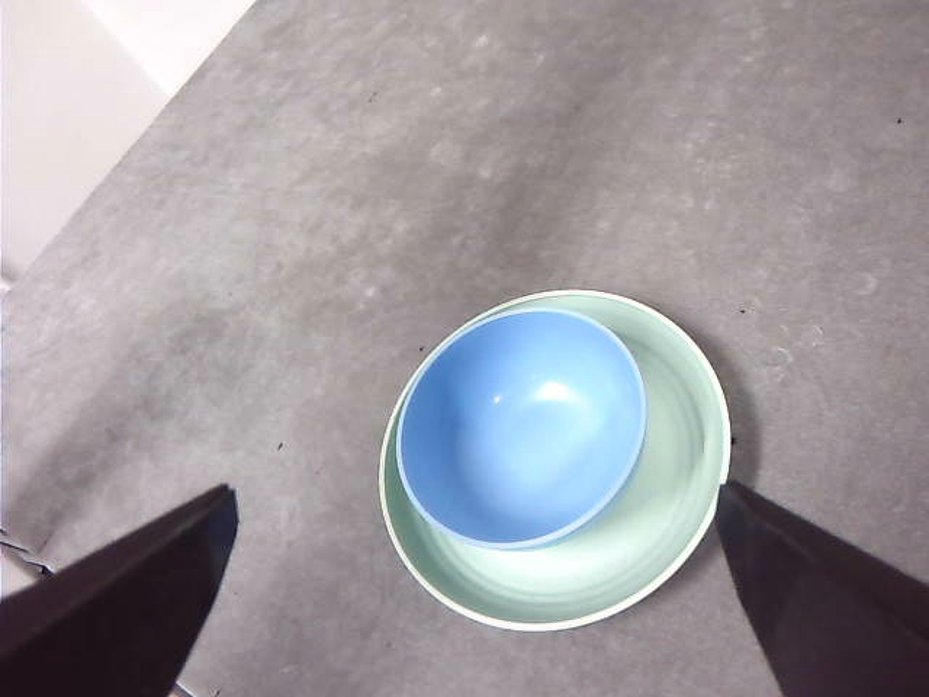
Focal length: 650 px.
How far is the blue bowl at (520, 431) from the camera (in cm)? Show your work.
Real size ≈ 13.0 cm
Opposite edges: (521, 311), (521, 546)
Size in the image = 546 - 311 = 235 px
Distance = focal length * real size / size in the image = 650 * 13.0 / 235 = 36.0 cm
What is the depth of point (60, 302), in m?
0.680
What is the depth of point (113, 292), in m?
0.651
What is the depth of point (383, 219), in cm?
55.4
